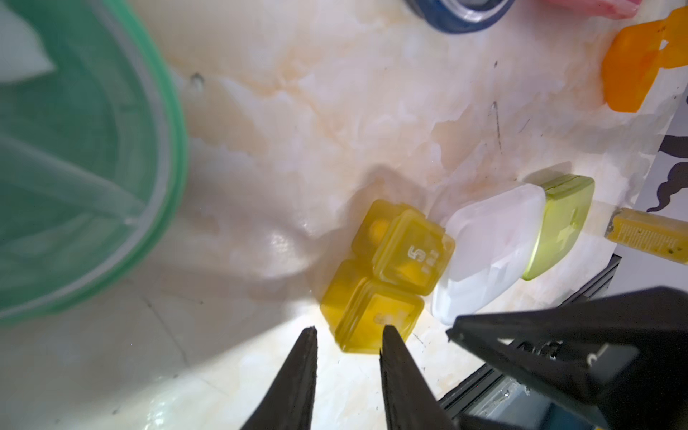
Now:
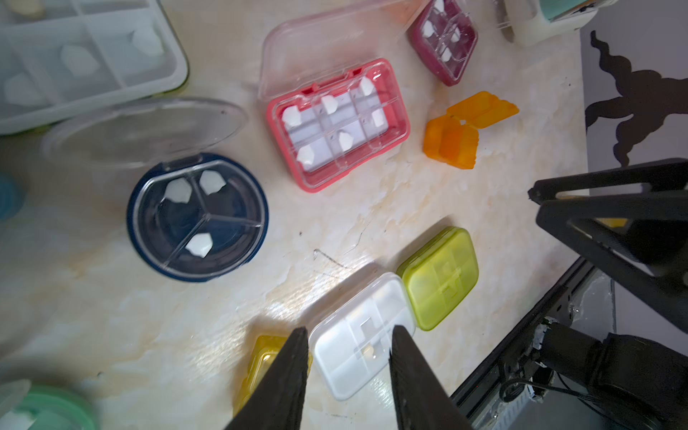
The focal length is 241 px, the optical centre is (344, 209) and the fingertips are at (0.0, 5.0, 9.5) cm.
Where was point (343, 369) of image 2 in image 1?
[463, 285]
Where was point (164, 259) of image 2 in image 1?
out of view
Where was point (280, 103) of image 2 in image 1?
out of view
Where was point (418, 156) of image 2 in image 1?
[596, 65]
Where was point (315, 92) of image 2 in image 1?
out of view
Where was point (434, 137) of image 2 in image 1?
[624, 50]
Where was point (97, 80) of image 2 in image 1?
out of view
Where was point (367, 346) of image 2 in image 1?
[495, 268]
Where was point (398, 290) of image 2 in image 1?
[543, 210]
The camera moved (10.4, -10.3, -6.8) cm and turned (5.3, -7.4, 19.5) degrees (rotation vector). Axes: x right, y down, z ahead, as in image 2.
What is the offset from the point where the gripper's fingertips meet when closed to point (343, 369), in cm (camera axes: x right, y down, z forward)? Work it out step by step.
In image 1: (463, 285)
Lens distortion: small
With the camera's turn undone = (463, 285) rotated by (-5.3, 7.4, -19.5) degrees = (534, 262)
Parallax in x = 534 − 343 = 191 px
Pixels from centre = 534 − 344 = 190 px
Depth = (focal length × move right − pixels from centre × move ahead) / parallax = (241 × 10.4 − 190 × (-6.8)) / 191 = (2506.4 − (-1292)) / 191 = 3798.4 / 191 = 19.9 cm
Right of the camera ≈ -0.1 cm
Down from the camera ≈ 12.4 cm
From the fingertips = (right, down, depth) − fingertips = (-0.1, 12.4, 19.9) − (0.0, 5.0, 9.5) = (-0.1, 7.4, 10.4) cm
Between the fingers? no
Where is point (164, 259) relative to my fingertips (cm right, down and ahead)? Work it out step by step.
In image 1: out of view, so can't triangulate
Estimated depth ≈ 13.7 cm
Right of the camera ≈ -10.3 cm
Down from the camera ≈ 2.7 cm
From the fingertips = (right, down, depth) − fingertips = (-10.3, 2.7, 13.7) − (0.0, 5.0, 9.5) = (-10.3, -2.3, 4.2) cm
Between the fingers? no
